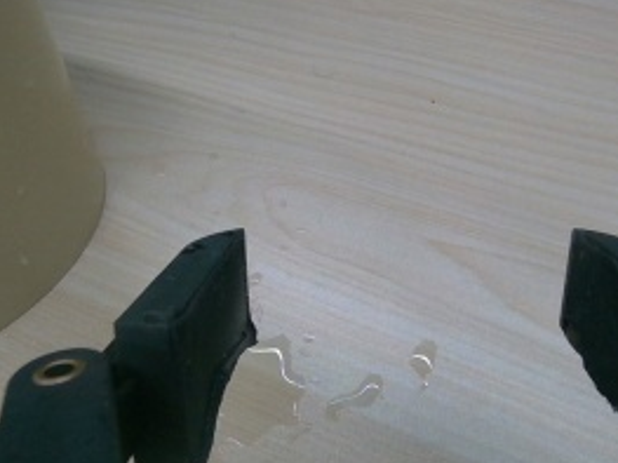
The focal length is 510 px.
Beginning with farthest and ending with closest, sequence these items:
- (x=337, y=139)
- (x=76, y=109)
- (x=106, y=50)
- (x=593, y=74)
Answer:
(x=106, y=50)
(x=593, y=74)
(x=337, y=139)
(x=76, y=109)

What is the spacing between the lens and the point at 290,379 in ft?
0.522

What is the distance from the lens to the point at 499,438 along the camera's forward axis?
14.3 cm

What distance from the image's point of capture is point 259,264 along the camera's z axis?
188 millimetres

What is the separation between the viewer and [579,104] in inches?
9.36

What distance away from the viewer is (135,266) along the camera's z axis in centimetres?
19.1

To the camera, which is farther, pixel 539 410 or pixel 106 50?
pixel 106 50

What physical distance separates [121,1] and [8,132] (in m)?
0.207

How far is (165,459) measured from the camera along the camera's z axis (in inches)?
2.89

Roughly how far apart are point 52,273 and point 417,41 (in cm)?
21.4

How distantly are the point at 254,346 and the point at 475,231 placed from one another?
9.3 centimetres

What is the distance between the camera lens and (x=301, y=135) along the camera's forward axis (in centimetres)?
23.3

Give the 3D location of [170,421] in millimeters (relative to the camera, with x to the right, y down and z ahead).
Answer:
(-19, 26, 72)

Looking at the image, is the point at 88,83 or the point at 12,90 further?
the point at 88,83

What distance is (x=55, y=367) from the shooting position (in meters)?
0.068

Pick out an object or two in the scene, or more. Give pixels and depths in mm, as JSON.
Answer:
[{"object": "small puddle", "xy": [276, 374], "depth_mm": 161}]

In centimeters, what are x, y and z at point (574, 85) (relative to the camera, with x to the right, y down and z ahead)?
(13.6, -7.5, 24.8)

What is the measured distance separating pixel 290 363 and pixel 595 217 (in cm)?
13.2
